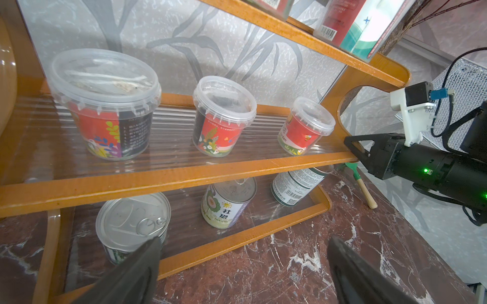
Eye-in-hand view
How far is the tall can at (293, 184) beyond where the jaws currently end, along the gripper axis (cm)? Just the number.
23
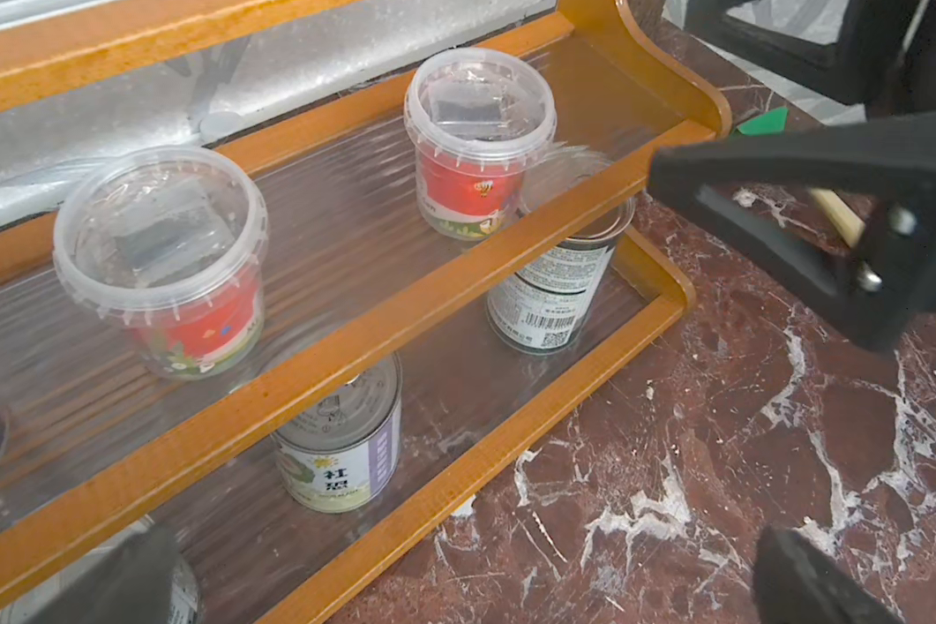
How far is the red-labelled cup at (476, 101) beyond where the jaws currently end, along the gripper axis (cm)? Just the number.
21
